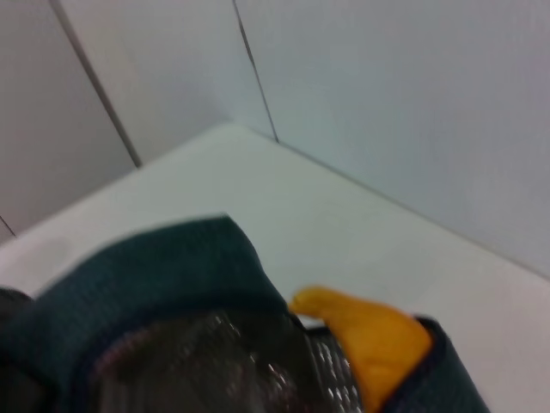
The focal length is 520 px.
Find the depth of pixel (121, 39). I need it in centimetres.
83.9 centimetres

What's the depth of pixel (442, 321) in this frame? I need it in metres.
0.392 metres

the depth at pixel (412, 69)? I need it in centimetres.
37.6 centimetres

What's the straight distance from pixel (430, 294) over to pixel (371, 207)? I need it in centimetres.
12.2 centimetres

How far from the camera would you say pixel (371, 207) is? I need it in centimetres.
51.0 centimetres

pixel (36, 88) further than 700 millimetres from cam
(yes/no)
Yes

